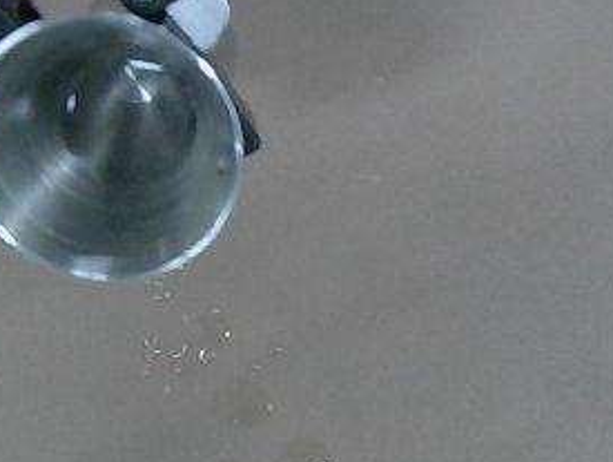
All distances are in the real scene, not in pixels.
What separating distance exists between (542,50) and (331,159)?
0.284 feet

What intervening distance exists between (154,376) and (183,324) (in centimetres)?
2.0

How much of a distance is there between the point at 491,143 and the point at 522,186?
0.019 m

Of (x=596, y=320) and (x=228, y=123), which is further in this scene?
(x=596, y=320)

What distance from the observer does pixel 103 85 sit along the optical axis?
20.4cm

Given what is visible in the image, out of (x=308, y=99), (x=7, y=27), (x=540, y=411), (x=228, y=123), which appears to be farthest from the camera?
(x=308, y=99)

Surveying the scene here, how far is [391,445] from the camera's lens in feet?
1.158

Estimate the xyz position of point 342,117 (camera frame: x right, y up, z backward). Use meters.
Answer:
(0.013, 0.040, -0.373)

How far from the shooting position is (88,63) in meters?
0.199

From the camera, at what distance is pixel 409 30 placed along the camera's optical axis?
37.7 centimetres

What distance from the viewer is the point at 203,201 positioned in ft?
0.648

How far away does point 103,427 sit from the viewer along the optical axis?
36.0 centimetres

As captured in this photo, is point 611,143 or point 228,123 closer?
point 228,123

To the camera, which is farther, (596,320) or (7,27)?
(596,320)

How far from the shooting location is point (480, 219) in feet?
1.194

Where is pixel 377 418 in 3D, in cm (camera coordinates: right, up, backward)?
(2.5, -6.5, -35.5)

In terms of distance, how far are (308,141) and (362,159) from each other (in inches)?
0.79

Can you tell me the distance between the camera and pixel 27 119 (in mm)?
196

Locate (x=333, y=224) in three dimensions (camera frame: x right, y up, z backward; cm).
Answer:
(1.0, 0.2, -36.7)

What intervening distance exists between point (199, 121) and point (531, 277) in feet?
0.622

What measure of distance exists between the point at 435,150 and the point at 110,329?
0.426ft

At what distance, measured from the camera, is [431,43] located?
0.375 metres

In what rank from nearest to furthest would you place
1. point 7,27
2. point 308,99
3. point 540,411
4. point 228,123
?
point 228,123 < point 7,27 < point 540,411 < point 308,99
